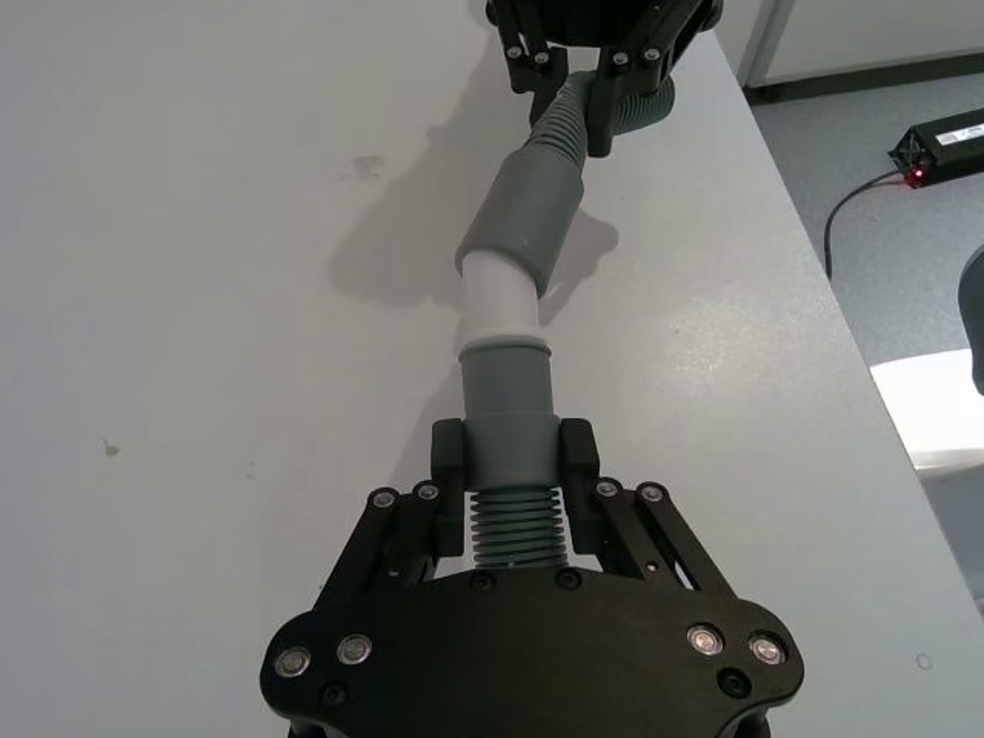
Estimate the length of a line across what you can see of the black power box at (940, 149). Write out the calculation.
Real size ≈ 10.6 cm
Opposite edges: (933, 122), (948, 179)
Apparent size = √((948 − 933)² + (179 − 122)²) = 59 px
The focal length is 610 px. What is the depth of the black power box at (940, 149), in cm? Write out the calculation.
Depth = focal length × real size ÷ apparent size = 610 × 10.6 ÷ 59 = 109.6 cm
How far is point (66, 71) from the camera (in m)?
0.348
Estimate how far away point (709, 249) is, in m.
0.283
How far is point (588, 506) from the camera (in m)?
0.143
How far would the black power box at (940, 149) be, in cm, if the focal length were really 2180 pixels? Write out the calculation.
Depth = focal length × real size ÷ apparent size = 2180 × 10.6 ÷ 59 = 391.7 cm
